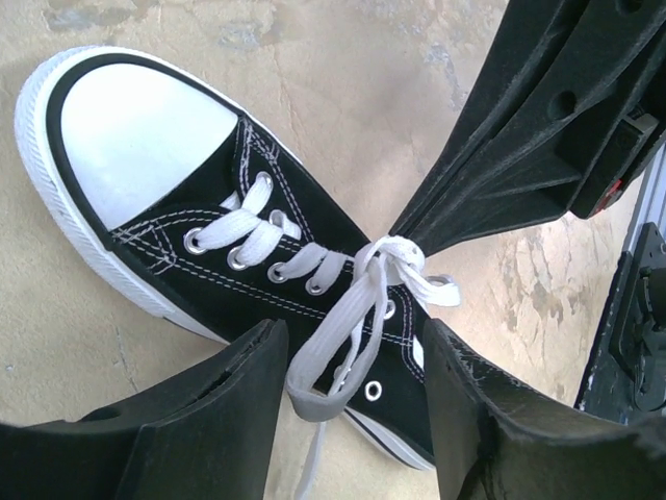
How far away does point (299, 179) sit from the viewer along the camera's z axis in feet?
0.665

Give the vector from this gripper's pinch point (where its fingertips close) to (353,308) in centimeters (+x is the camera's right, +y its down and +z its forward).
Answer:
(0.0, -0.6, 0.5)

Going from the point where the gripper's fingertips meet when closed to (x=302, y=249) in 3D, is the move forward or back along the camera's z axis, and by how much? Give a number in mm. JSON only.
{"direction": "forward", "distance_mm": 31}

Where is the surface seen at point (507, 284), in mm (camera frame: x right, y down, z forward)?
(130, 26, 323)

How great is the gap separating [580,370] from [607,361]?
0.148 feet

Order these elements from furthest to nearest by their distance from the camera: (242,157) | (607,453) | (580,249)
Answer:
(580,249)
(242,157)
(607,453)

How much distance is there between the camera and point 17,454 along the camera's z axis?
4.3 centimetres

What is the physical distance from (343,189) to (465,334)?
4.95 inches

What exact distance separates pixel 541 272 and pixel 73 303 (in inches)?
12.69

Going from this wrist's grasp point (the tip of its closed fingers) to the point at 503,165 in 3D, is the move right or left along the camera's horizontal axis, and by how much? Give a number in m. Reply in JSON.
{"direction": "right", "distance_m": 0.052}

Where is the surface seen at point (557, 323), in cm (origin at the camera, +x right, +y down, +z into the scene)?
(18.6, 6.1, 35.2)

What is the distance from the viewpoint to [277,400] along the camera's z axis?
0.131 metres

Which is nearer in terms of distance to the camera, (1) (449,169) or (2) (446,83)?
(1) (449,169)

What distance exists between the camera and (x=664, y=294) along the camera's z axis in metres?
0.409

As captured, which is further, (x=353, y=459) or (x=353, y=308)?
(x=353, y=459)

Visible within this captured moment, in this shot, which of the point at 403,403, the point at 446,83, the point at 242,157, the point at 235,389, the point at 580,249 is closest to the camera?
the point at 235,389

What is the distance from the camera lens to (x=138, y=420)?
6.9 cm

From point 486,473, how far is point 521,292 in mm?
294

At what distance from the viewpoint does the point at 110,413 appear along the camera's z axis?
7.5 cm

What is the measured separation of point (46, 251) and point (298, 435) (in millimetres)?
128

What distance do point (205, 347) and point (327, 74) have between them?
165 mm

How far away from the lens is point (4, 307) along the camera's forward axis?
0.161 meters

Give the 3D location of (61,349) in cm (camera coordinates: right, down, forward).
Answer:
(-9.5, 3.5, 16.7)

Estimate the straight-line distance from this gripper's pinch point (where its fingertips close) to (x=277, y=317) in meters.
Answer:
0.045

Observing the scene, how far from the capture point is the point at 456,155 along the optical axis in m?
0.161

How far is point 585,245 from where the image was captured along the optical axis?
1.329 feet

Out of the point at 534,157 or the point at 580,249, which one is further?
the point at 580,249
